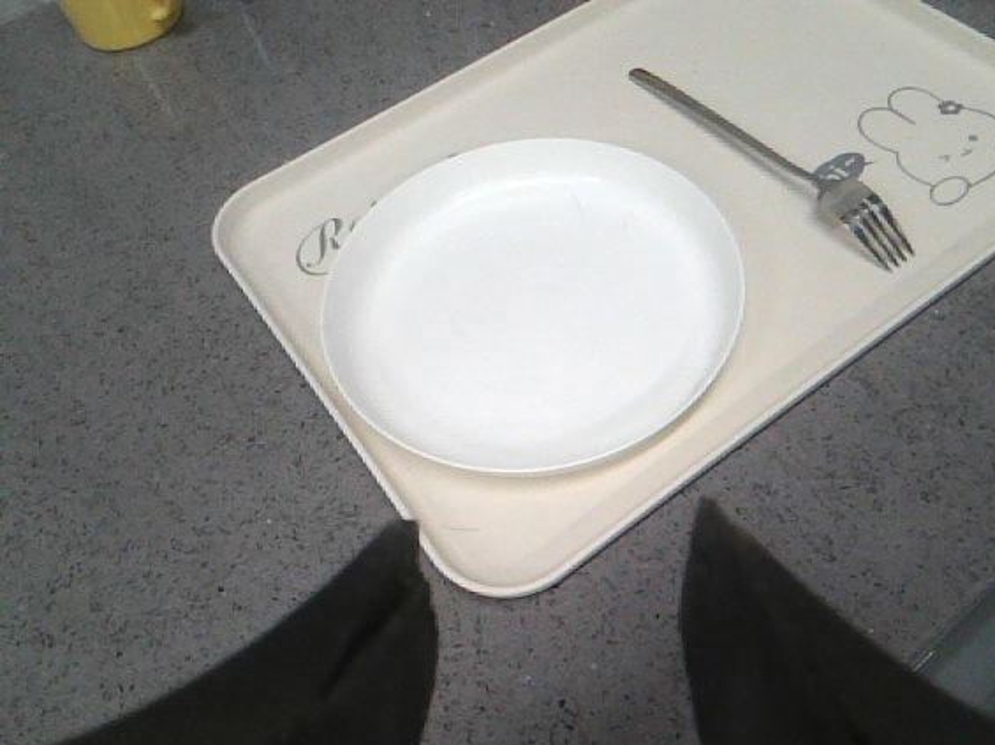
- estimated width of the round white plate (m): 0.182
- range the round white plate @ (534,303) to the tray @ (906,88) (m): 0.227
